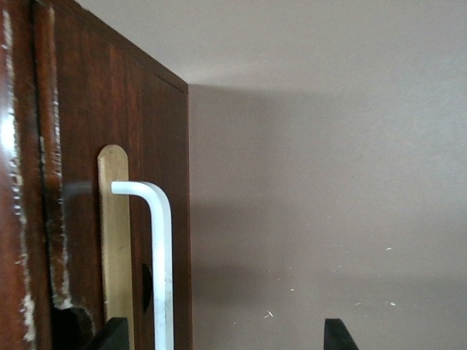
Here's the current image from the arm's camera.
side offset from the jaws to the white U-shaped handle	0.041 metres to the left.
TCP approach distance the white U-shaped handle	0.028 metres.
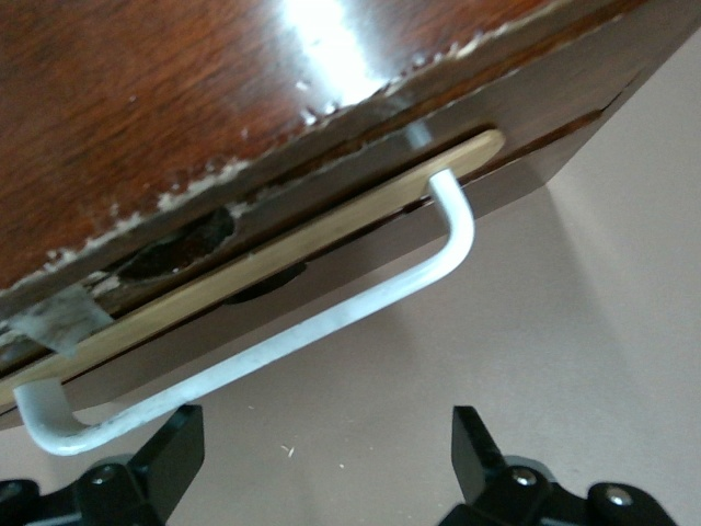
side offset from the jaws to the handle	0.090 metres to the left.
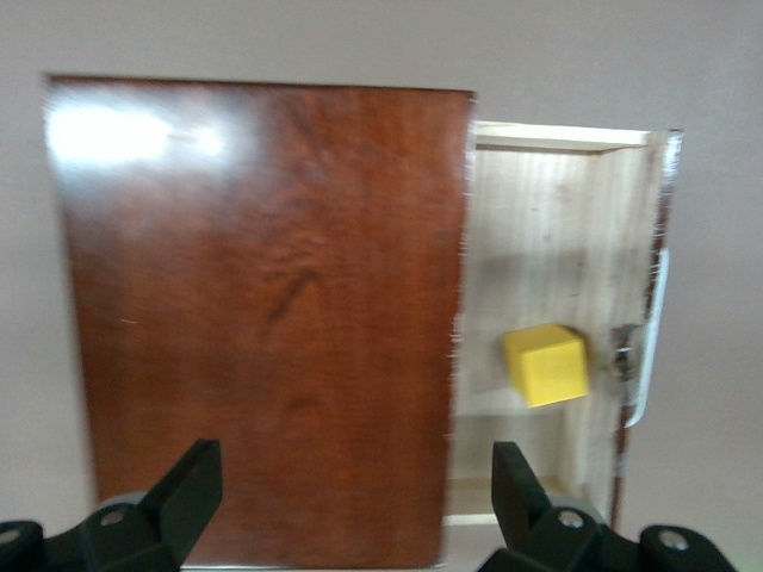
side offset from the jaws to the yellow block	0.136 metres to the right.
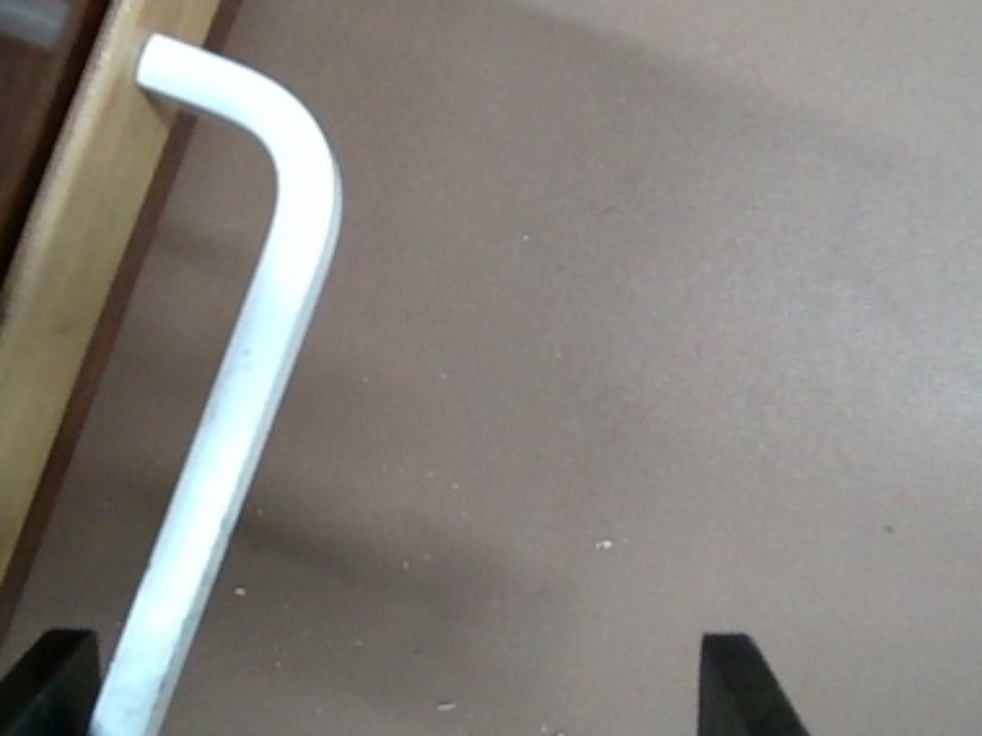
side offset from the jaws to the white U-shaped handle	0.024 metres to the left.
